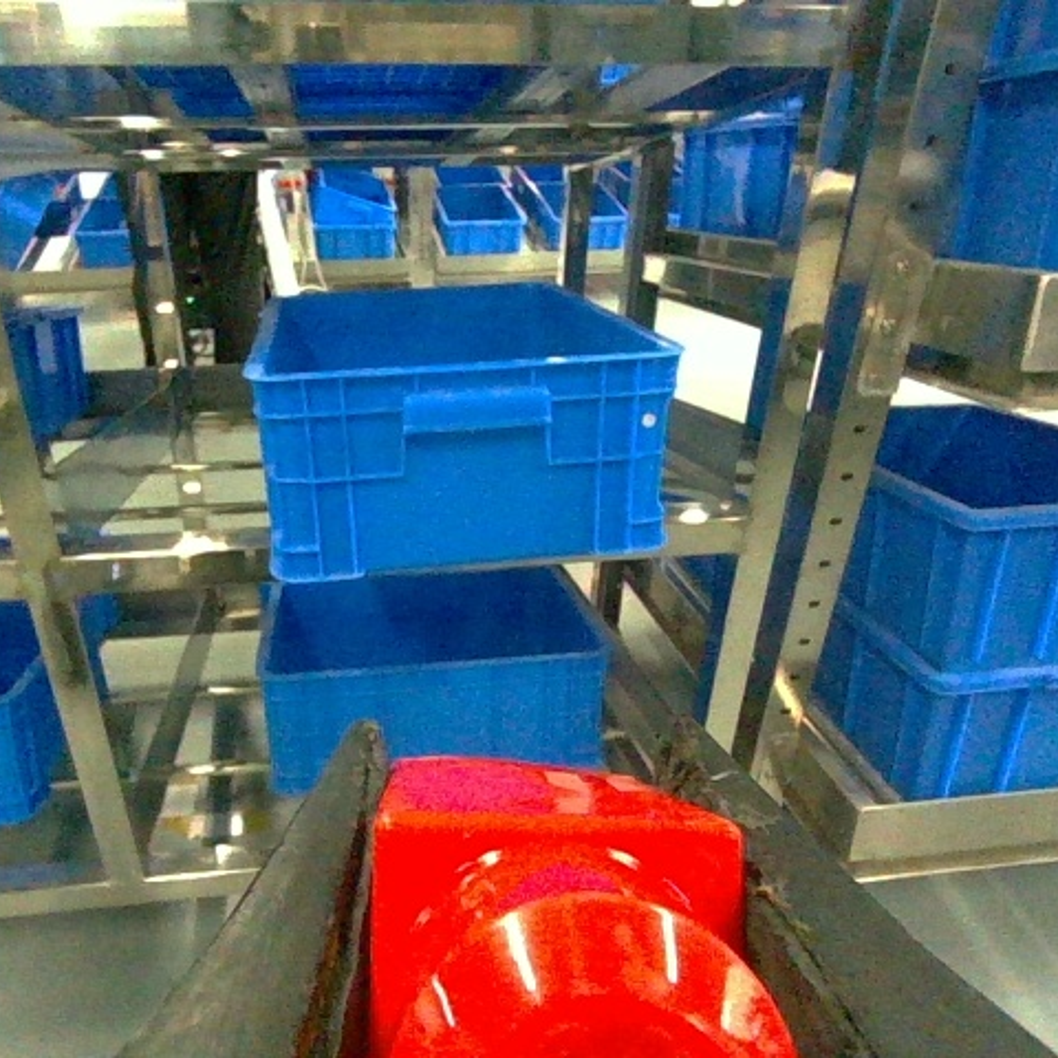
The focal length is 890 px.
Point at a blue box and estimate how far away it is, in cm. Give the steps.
Pixel: (501, 688)
Endpoints: (264, 690), (607, 665)
Span in pixels = sqrt((607 - 264)^2 + (690 - 665)^2) = 344 px
Actual span ≈ 40.0 cm
Depth = focal length * actual span / span in pixels = 890 * 40.0 / 344 = 103.5 cm
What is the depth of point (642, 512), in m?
0.699
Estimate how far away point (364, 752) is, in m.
0.090
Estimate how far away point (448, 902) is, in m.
0.072
